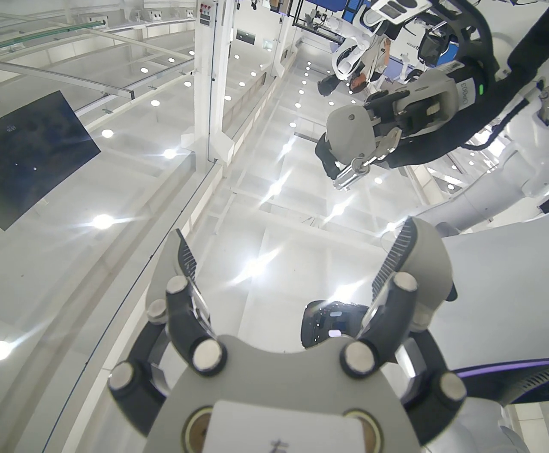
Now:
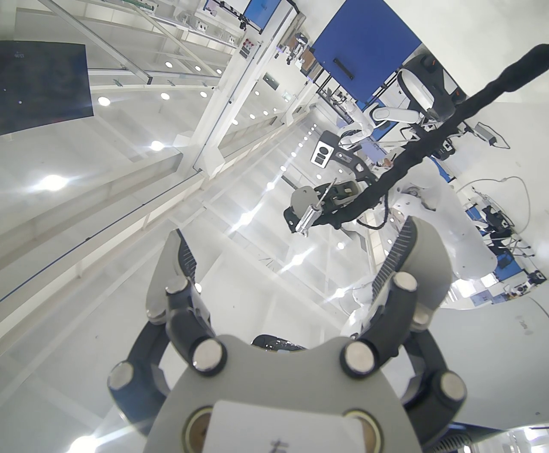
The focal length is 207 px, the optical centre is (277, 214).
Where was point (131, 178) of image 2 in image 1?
[161, 192]
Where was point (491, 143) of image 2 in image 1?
[514, 2]
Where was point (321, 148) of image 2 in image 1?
moved
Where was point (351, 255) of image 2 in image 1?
[393, 186]
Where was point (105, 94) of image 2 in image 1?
[104, 126]
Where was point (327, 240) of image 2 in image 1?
[363, 180]
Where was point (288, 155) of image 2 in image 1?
[292, 109]
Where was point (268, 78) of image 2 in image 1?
[241, 35]
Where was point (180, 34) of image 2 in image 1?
[141, 34]
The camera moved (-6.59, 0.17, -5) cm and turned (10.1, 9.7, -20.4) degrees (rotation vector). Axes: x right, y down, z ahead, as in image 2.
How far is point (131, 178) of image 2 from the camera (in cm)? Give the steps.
Match in image 1: (161, 192)
Lens distortion: too large to triangulate
Estimated depth ≈ 460.2 cm
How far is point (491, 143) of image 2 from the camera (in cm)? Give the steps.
Match in image 1: (514, 2)
Lens distortion: too large to triangulate
Estimated depth ≈ 159.9 cm
